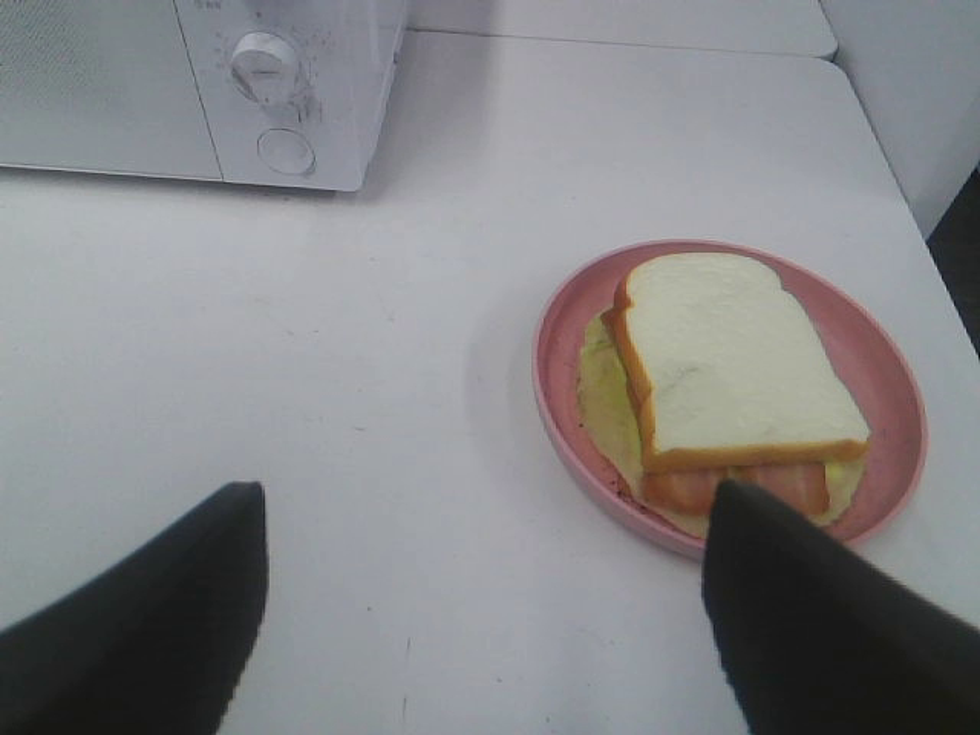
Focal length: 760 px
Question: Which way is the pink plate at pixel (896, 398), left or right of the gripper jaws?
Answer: right

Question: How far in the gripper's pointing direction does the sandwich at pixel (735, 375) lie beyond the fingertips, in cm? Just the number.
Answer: 24.8

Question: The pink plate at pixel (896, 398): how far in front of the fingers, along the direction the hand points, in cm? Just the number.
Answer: 27.3

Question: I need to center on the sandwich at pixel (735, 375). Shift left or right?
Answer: right

